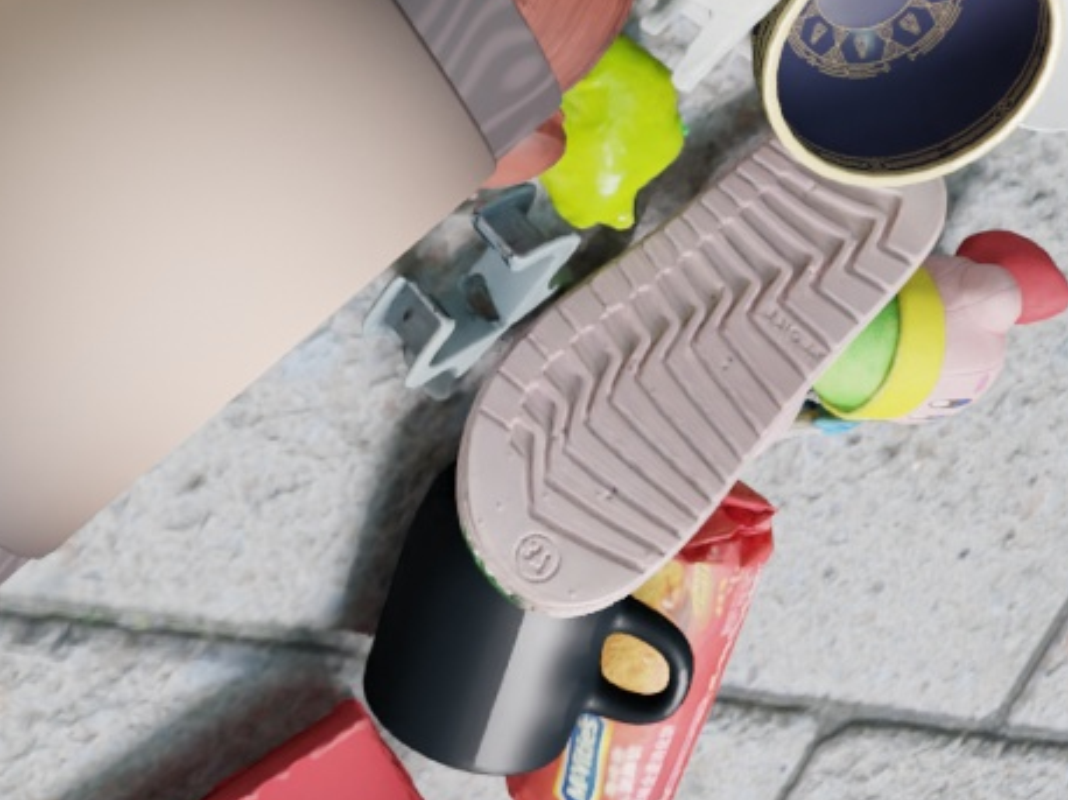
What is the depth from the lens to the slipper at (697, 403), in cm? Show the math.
Edges: (928, 181), (546, 615)
Real size across the line of sight ≈ 21.8 cm
Apparent size = √((928 - 546)² + (615 - 181)²) = 578 px
Focal length ≈ 2140 px
Distance from the camera = focal length × real size / apparent size = 2140 × 21.8 / 578 = 80.7 cm
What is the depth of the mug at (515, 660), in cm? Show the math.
Edges: (408, 525), (677, 711)
Real size across the line of sight ≈ 12.5 cm
Apparent size = √((677 - 408)² + (711 - 525)²) = 327 px
Distance from the camera = focal length × real size / apparent size = 2140 × 12.5 / 327 = 81.8 cm
